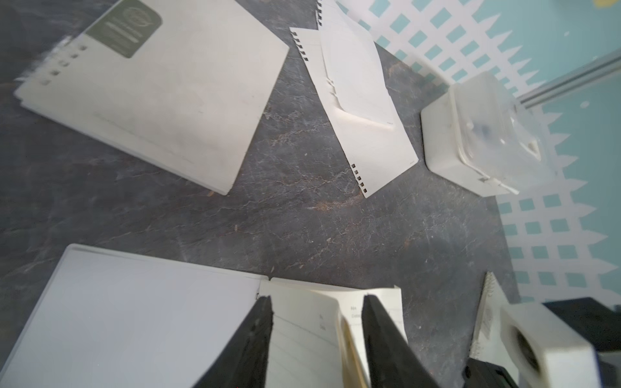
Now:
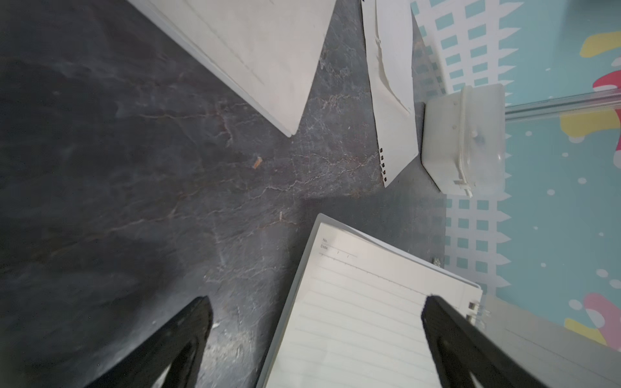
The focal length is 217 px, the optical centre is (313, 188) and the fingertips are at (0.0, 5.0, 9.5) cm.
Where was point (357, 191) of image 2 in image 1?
[325, 204]
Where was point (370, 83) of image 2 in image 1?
[328, 115]
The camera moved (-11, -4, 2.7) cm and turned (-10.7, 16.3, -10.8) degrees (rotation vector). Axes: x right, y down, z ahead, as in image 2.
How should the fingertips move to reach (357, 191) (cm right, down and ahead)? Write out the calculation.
Match in image 1: (325, 204)
Lens distortion: small
Corrected for the turn = (325, 204) rotated by (10.7, -16.3, 10.8) degrees = (263, 159)
Shift in x = 263 - 357 = -94 px
Pixels from centre = 263 - 313 = -50 px
Depth = (focal length * move right - pixels from centre * move ahead) / shift = (217 * (-11) - (-50) * 2.7) / (-94) = (-2387 - (-135)) / (-94) = -2252 / (-94) = 24.0 cm
Right of the camera = (x - centre x) * depth / focal length = (357 - 313) * 24.0 / 217 = 4.9 cm
Down from the camera = (y - centre y) * depth / focal length = (191 - 188) * 24.0 / 217 = 0.3 cm
From the fingertips = (right, down, depth) - fingertips = (4.9, 0.3, 24.0) - (0.0, 5.0, 9.5) = (4.9, -4.7, 14.5) cm
Between the fingers? no
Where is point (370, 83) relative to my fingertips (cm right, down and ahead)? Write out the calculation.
Match in image 1: (328, 115)
Lens distortion: small
Corrected for the turn = (328, 115) rotated by (10.7, -16.3, 10.8) degrees = (283, 64)
Shift in x = 283 - 370 = -87 px
Pixels from centre = 283 - 313 = -30 px
Depth = (focal length * move right - pixels from centre * move ahead) / shift = (217 * (-11) - (-30) * 2.7) / (-87) = (-2387 - (-81)) / (-87) = -2306 / (-87) = 26.5 cm
Right of the camera ~ 7.0 cm
Down from the camera ~ -12.1 cm
From the fingertips = (right, down, depth) - fingertips = (7.0, -12.1, 26.5) - (0.0, 5.0, 9.5) = (7.0, -17.1, 17.0) cm
Between the fingers? no
